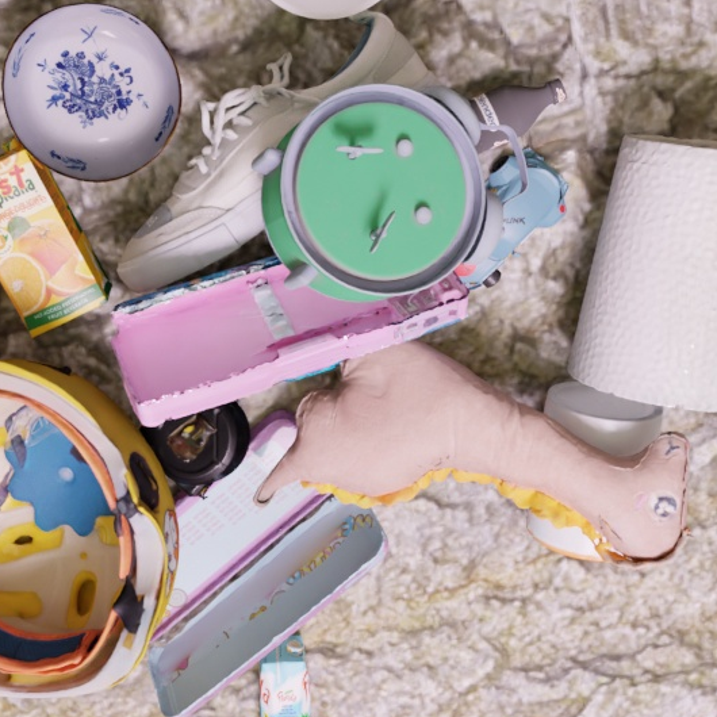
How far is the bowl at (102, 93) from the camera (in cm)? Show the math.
Endpoints: (2, 91), (181, 91)
Physical span: about 11.6 cm
Apparent span = 181 - 2 = 179 px
Focal length: about 1240 px
Distance = focal length * physical span / apparent span = 1240 * 11.6 / 179 = 80.4 cm
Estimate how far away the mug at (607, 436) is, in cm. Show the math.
Endpoints: (609, 394), (560, 554)
Physical span: about 11.8 cm
Apparent span = sqrt((609 - 560)^2 + (554 - 394)^2) = 167 px
Distance = focal length * physical span / apparent span = 1240 * 11.8 / 167 = 87.6 cm
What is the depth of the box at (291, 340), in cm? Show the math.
Endpoints: (123, 386), (459, 279)
Physical span: about 22.5 cm
Apparent span = sqrt((459 - 123)^2 + (386 - 279)^2) = 353 px
Distance = focal length * physical span / apparent span = 1240 * 22.5 / 353 = 79.0 cm
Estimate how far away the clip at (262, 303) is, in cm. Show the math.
Endpoints: (184, 282), (335, 368)
Physical span: about 12.2 cm
Apparent span = sqrt((335 - 184)^2 + (368 - 282)^2) = 174 px
Distance = focal length * physical span / apparent span = 1240 * 12.2 / 174 = 86.9 cm
